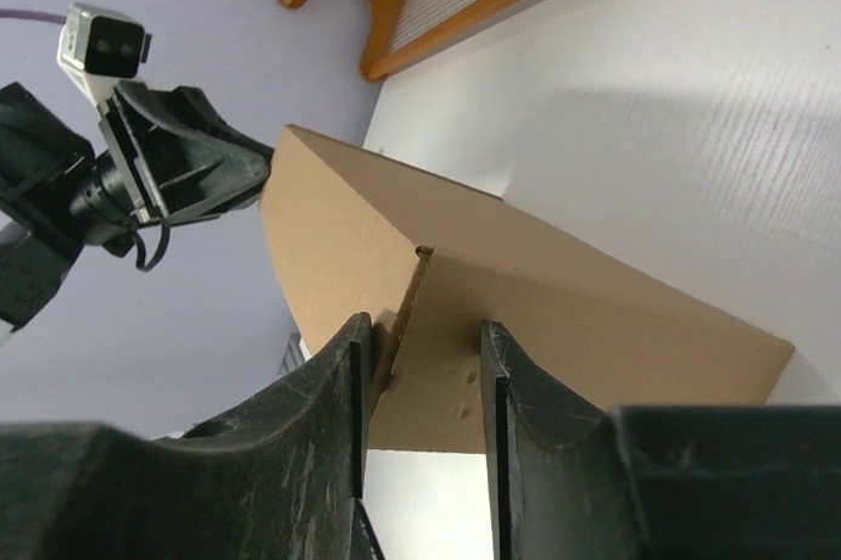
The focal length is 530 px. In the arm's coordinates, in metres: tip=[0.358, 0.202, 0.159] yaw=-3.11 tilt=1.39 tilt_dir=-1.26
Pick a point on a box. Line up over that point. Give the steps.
Box: pixel (399, 246)
Where the gripper would land: (743, 380)
Offset right in the picture ≈ 0.008 m, ignoring height (the point only appears left of the landing spot because of the viewpoint)
Offset up in the picture ≈ 0.020 m
Picture right, in the arm's axes = (cos(yaw), sin(yaw)) = (cos(-3.11), sin(-3.11)) = (-1.000, -0.032)
Picture up, in the arm's axes = (-sin(yaw), cos(yaw)) = (0.032, -1.000)
Move = offset right × picture right + offset up × picture up = 0.008 × (-1.000, -0.032) + 0.020 × (0.032, -1.000) = (-0.007, -0.020) m
Target = tip + move = (0.358, 0.202) + (-0.007, -0.020) = (0.351, 0.182) m
Length of the move = √((-0.007)² + (-0.020)²) = 0.021 m
Already lined up (within 0.02 m)? 0.021 ≥ 0.02, so no
